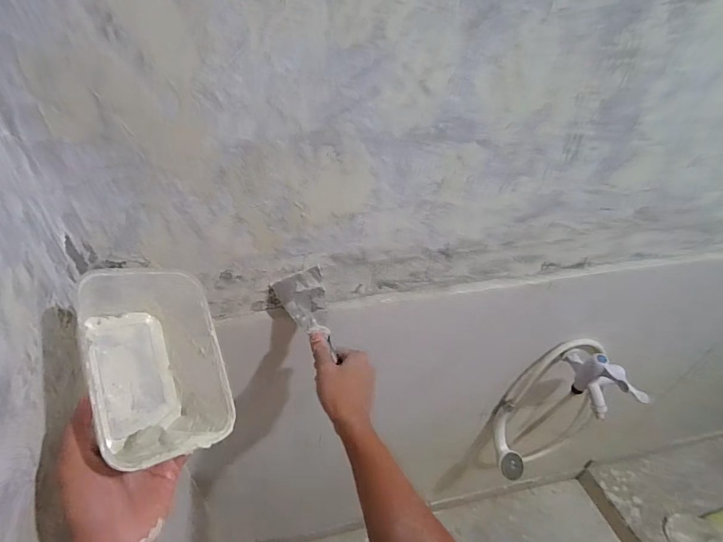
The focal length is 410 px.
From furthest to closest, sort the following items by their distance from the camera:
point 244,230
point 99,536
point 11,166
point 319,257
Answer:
point 319,257 > point 244,230 > point 11,166 > point 99,536

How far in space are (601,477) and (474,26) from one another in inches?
63.49

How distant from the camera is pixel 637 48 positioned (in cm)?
48.7

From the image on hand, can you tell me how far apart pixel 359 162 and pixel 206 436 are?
1.084 ft

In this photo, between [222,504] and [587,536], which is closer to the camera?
[222,504]

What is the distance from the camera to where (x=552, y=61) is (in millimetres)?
466

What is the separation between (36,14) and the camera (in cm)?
31.5

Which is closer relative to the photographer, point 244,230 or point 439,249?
point 244,230

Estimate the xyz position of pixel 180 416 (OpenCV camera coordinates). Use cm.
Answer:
(-18.8, 15.1, 41.7)

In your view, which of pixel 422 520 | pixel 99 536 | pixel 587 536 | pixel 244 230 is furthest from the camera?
pixel 587 536

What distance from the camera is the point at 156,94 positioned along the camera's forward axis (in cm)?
37.6

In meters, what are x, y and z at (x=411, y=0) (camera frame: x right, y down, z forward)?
(0.045, -0.253, 0.390)

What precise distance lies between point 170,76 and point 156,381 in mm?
299

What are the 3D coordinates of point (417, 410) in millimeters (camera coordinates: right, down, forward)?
(147, 378, 1128)

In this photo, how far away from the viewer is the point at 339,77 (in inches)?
16.32

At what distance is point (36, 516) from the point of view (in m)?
0.356

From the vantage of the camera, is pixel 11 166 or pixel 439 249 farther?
pixel 439 249

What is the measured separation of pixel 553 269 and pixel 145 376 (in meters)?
0.634

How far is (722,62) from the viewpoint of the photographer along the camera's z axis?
53.1 centimetres

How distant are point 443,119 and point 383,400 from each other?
0.862 m

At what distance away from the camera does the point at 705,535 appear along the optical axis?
1327 mm

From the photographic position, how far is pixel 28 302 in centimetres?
37.2

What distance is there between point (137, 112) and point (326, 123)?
7.32 inches
